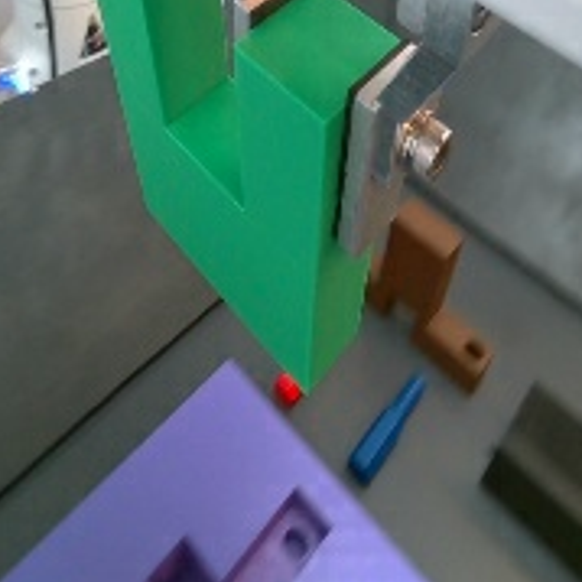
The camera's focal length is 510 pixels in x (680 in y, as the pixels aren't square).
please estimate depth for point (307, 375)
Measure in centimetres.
17.6 cm
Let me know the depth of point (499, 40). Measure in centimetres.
63.1 cm
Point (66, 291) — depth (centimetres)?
43.0 cm
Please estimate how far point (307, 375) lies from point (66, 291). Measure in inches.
12.7 in
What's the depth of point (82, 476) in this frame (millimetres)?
417 mm
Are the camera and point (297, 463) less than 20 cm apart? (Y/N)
N
